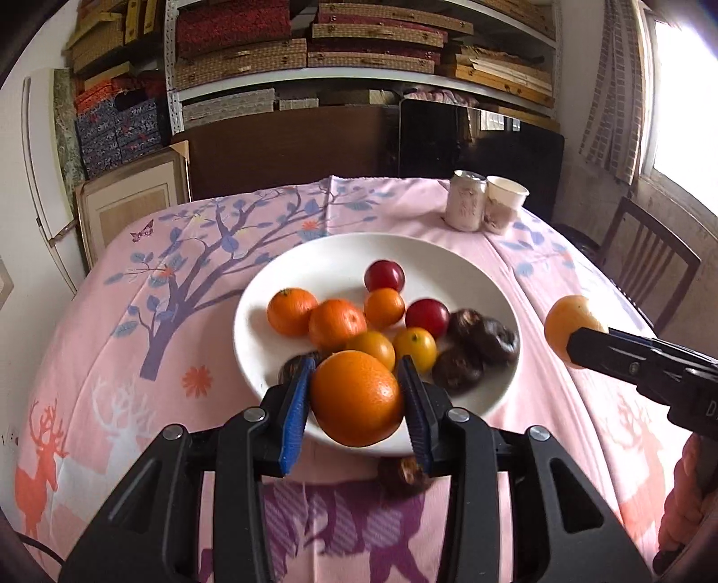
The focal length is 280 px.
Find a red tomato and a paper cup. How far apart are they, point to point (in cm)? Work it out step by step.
Red tomato: pixel (430, 314), depth ≈ 22.5 cm
Paper cup: pixel (507, 195), depth ≈ 36.2 cm
Gap in the image plane ≈ 24.3 cm
Depth gap = 36.2 - 22.5 = 13.7 cm
Distance = sqrt(gap in the image plane^2 + depth gap^2) = sqrt(24.3^2 + 13.7^2) = 27.9 cm
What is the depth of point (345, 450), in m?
0.17
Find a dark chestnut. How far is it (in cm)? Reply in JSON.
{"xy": [454, 371], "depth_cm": 19.3}
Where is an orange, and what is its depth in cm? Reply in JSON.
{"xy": [355, 397], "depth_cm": 9.4}
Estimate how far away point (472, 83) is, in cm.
89.1
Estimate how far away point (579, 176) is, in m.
1.02
